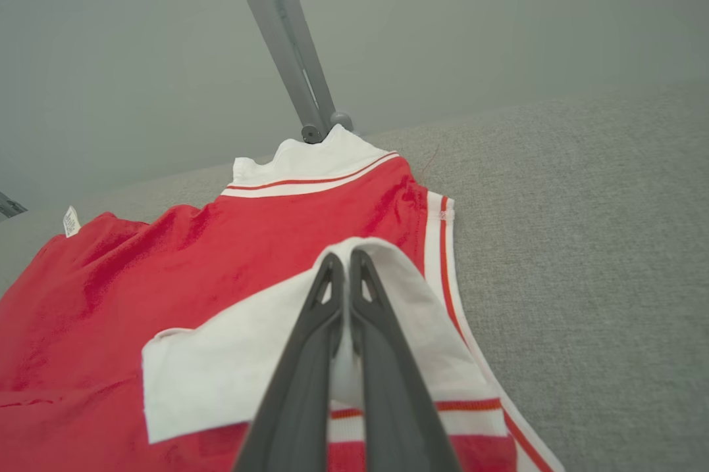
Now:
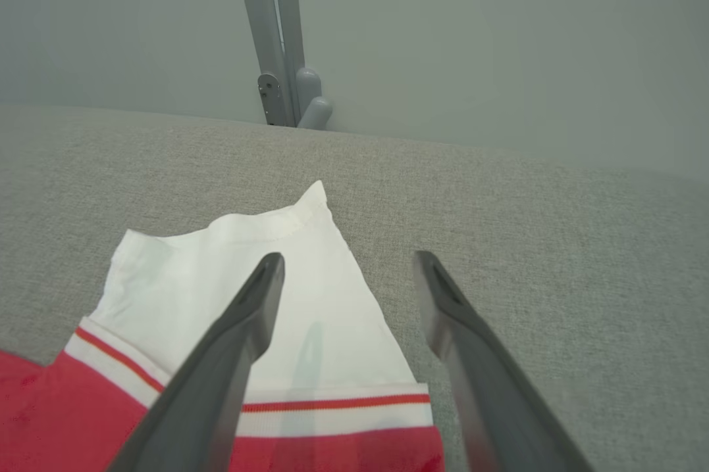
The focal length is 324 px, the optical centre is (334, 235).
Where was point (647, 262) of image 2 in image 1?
[642, 139]
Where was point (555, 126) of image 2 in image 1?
[573, 92]
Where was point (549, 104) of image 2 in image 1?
[558, 75]
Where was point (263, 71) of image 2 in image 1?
[304, 124]
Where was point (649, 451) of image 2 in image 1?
[672, 263]
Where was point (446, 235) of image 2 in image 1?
[457, 165]
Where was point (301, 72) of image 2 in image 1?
[334, 116]
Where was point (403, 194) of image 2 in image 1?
[420, 151]
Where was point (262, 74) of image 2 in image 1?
[304, 126]
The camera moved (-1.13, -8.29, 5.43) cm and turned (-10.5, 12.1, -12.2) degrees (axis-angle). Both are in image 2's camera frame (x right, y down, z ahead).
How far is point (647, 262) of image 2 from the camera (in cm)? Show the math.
Match in image 1: (642, 139)
Lens distortion: too large to triangulate
Estimated depth ≈ 18.7 cm
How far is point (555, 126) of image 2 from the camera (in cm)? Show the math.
Match in image 1: (573, 92)
Lens distortion: small
Without the rotation = (573, 92) rotated by (10.5, -12.1, 12.2) degrees = (523, 86)
Shift in y = 86 − 126 = -40 px
Pixels from centre = 86 − 235 = -149 px
Depth = (focal length × move down − pixels from centre × move ahead) ÷ shift = (324 × (-8.29) − (-149) × 5.43) ÷ (-40) = (-2685.96 − (-809.07)) ÷ (-40) = -1876.89 ÷ (-40) = 46.9 cm
